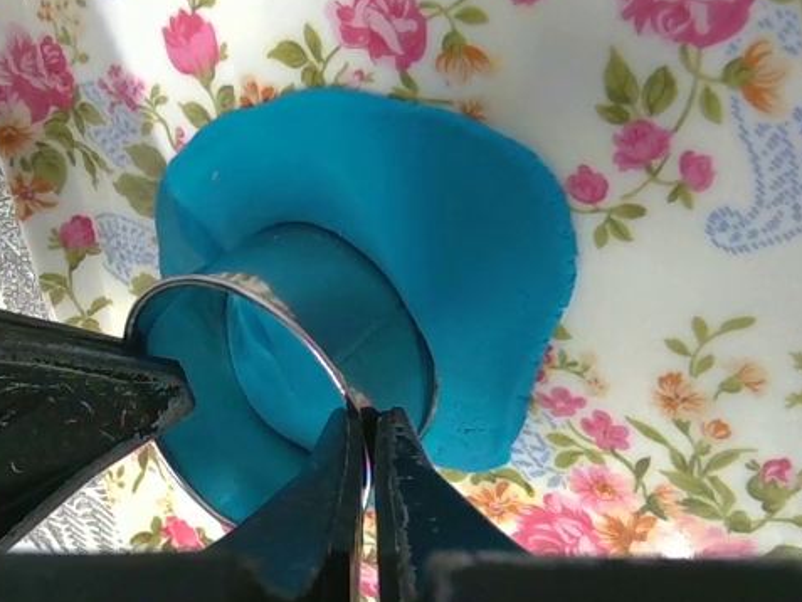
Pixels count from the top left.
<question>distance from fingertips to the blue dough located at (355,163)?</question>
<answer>Estimated at 0.054 m.</answer>
